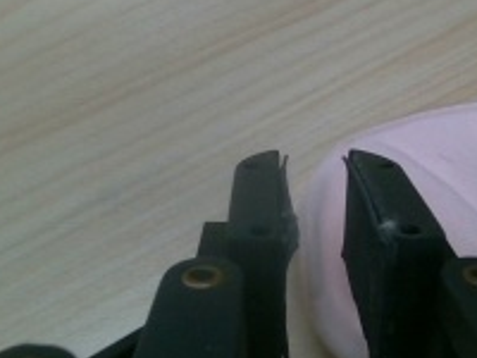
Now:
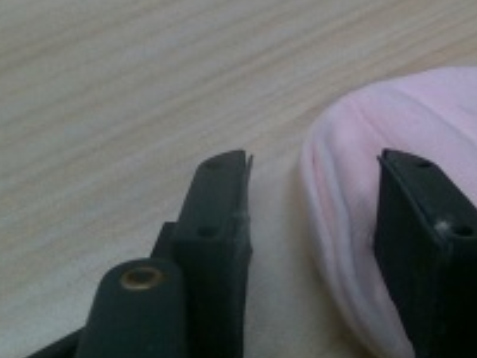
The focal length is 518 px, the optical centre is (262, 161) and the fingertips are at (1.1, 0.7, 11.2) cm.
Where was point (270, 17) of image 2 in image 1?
[315, 60]
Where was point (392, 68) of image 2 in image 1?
[423, 103]
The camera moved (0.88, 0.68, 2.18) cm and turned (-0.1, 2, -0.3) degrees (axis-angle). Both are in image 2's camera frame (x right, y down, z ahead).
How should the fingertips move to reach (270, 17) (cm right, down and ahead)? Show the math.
Match in image 1: (315, 60)
Lens distortion: small
Corrected for the turn = (315, 60) rotated by (0.1, -2, 0.3) degrees = (297, 60)
Parallax in y = 60 - 17 = 43 px
Pixels from centre = 60 - 161 = -101 px
Depth = (focal length · move down - pixels from centre · move ahead) / parallax = (518 · 0.68 - (-101) · 2.18) / 43 = (352.24 - (-220.18)) / 43 = 572.42 / 43 = 13.3 cm
Right of the camera = (x - centre x) · depth / focal length = (270 - 262) · 13.3 / 518 = 0.2 cm
Down from the camera = (y - centre y) · depth / focal length = (17 - 161) · 13.3 / 518 = -3.7 cm
From the fingertips = (right, down, depth) - fingertips = (0.2, -3.7, 13.3) - (1.1, 0.7, 11.2) = (-0.9, -4.4, 2.1) cm
Between the fingers? no
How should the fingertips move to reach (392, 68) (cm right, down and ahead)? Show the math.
Match in image 1: (423, 103)
Lens distortion: small
Corrected for the turn = (423, 103) rotated by (0.1, -2, 0.3) degrees = (404, 103)
Parallax in y = 103 - 68 = 35 px
Pixels from centre = 103 - 161 = -58 px
Depth = (focal length · move down - pixels from centre · move ahead) / parallax = (518 · 0.68 - (-58) · 2.18) / 35 = (352.24 - (-126.44)) / 35 = 478.68 / 35 = 13.7 cm
Right of the camera = (x - centre x) · depth / focal length = (392 - 262) · 13.7 / 518 = 3.4 cm
Down from the camera = (y - centre y) · depth / focal length = (68 - 161) · 13.7 / 518 = -2.5 cm
From the fingertips = (right, down, depth) - fingertips = (3.4, -2.5, 13.7) - (1.1, 0.7, 11.2) = (2.3, -3.2, 2.5) cm
Between the fingers? no
